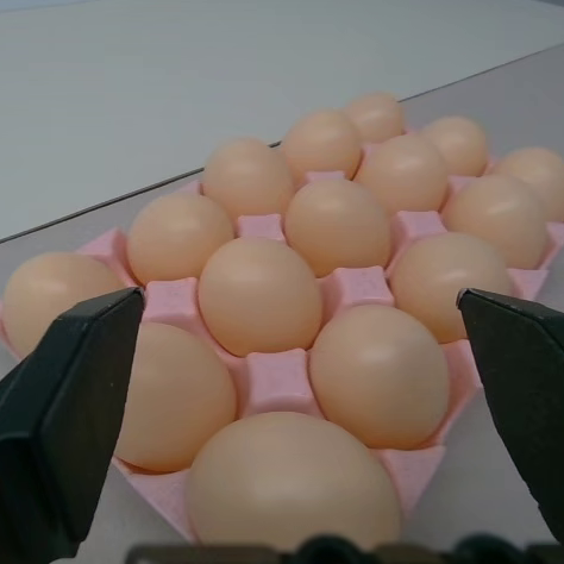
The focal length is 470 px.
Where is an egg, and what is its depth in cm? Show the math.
Position in the image: (282, 480)
Edge pixels: (187, 481), (390, 481)
Span in pixels = 390 - 187 = 203 px
True span ≈ 4.7 cm
Depth = focal length · true span / span in pixels = 470 · 4.7 / 203 = 10.9 cm
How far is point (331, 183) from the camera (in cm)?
17.2
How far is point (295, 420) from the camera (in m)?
0.112
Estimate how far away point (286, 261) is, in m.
0.148
